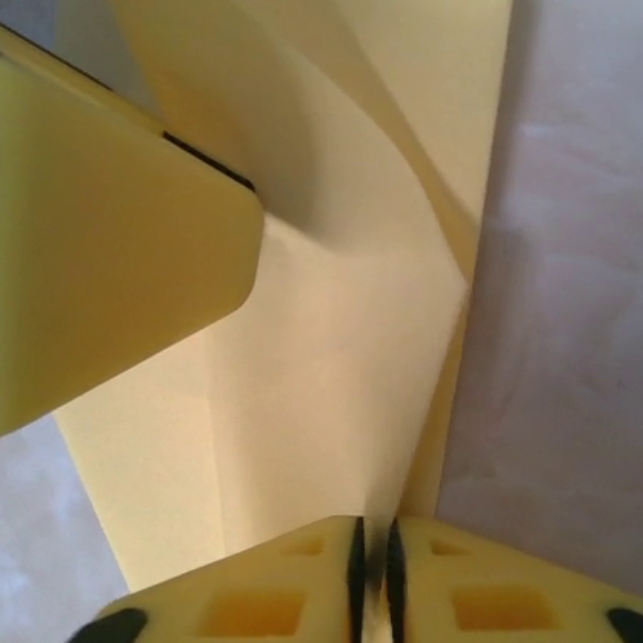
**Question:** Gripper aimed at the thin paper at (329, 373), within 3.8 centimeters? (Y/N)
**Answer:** Y

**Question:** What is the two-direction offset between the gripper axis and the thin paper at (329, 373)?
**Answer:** left by 8 millimeters, then up by 22 millimeters

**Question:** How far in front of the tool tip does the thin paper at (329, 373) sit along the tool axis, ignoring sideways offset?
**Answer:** 15 millimeters

